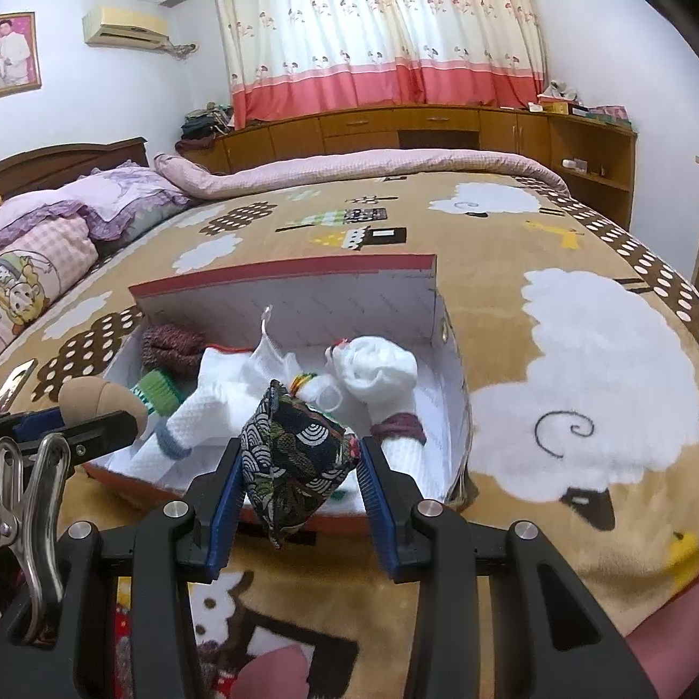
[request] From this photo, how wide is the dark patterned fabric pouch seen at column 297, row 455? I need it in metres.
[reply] My estimate is 0.033 metres.
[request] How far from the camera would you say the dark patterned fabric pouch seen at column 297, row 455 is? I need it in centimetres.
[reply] Maybe 9.5 centimetres.
